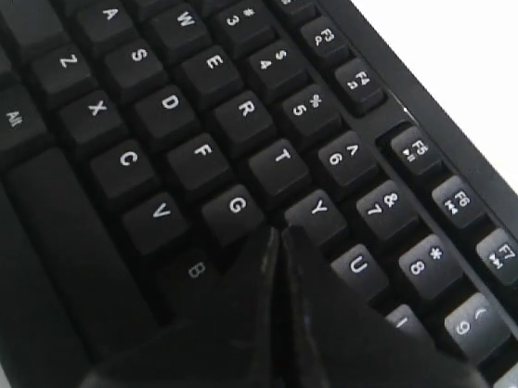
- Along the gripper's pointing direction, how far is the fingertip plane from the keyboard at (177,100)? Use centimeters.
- The keyboard at (177,100) is 3.6 cm ahead.
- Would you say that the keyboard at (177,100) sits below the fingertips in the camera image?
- No.
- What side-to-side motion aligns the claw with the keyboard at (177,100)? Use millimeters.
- Roughly 30 mm left.
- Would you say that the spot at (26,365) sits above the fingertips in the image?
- No.
